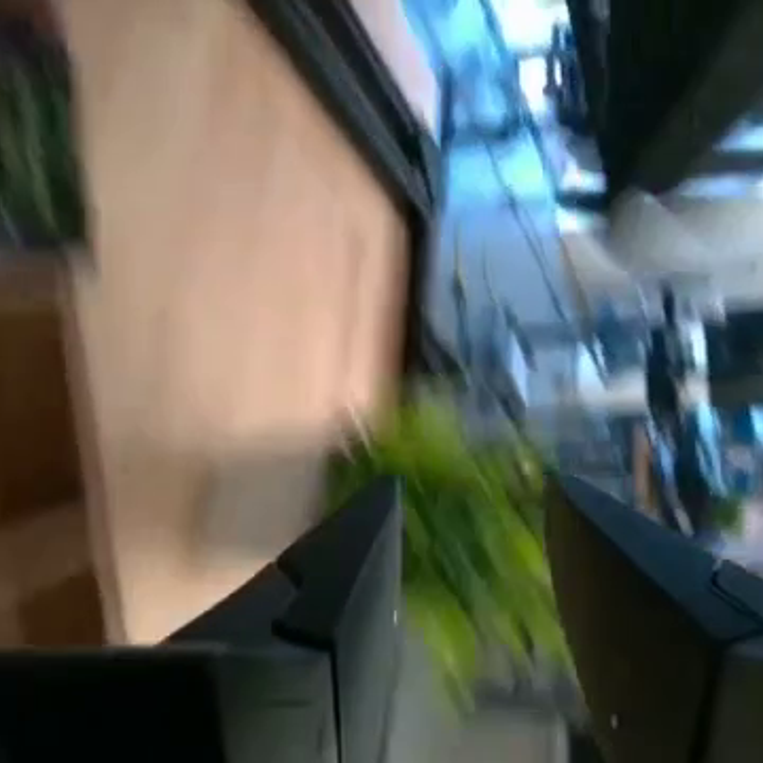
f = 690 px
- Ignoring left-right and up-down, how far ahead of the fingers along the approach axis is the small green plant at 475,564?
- 0.133 meters
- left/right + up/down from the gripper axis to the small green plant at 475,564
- right 0.011 meters, then down 0.106 meters
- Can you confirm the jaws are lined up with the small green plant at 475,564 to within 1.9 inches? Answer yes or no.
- no
